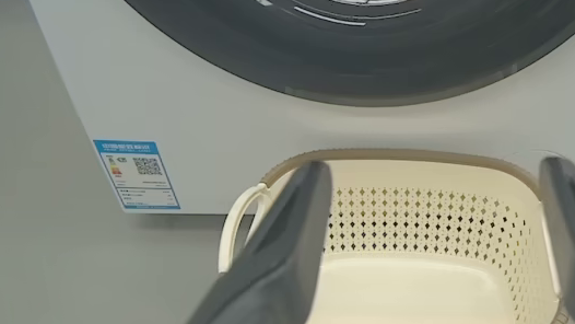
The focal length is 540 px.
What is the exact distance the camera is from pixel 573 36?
435 millimetres

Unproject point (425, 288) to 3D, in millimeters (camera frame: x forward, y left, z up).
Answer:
(589, -152, -141)

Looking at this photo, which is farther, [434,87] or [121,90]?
[121,90]

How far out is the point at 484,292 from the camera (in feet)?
1.873

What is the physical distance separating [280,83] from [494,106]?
209 millimetres

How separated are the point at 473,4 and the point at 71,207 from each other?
56.3 cm

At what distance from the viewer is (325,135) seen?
56.2 cm

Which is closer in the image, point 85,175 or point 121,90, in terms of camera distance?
point 121,90

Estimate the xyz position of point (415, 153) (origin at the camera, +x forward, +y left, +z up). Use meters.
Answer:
(0.550, -0.132, 0.007)

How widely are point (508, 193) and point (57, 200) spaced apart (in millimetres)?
559

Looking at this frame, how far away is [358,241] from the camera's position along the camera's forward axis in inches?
24.20

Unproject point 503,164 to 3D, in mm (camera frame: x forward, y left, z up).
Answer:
(517, -217, -5)

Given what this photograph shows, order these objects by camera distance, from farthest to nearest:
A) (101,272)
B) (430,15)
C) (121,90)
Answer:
(101,272), (121,90), (430,15)

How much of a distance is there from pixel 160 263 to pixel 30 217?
189 mm

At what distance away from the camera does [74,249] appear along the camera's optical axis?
0.698m

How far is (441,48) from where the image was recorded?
1.403 ft

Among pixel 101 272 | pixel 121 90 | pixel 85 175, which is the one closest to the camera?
pixel 121 90

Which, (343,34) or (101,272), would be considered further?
(101,272)

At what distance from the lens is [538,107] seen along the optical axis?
494 mm

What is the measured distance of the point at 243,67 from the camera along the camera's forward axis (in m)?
0.482

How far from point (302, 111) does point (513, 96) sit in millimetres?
210

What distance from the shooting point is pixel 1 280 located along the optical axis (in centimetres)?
67.6

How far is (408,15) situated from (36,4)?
328 millimetres
